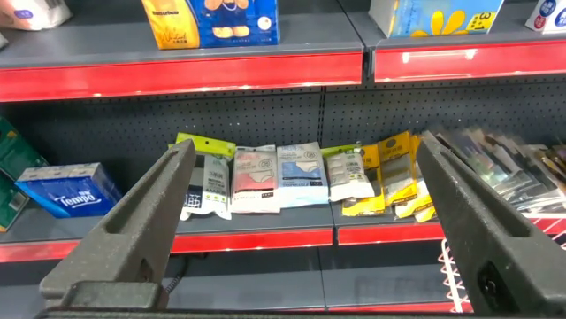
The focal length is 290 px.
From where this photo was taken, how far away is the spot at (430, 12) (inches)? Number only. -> 13.9
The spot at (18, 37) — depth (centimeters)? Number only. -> 42.7
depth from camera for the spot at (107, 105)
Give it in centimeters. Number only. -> 72.6
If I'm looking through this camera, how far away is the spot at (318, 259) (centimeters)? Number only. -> 105.7
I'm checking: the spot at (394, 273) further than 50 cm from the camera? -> yes
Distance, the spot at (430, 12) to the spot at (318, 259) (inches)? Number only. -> 35.2
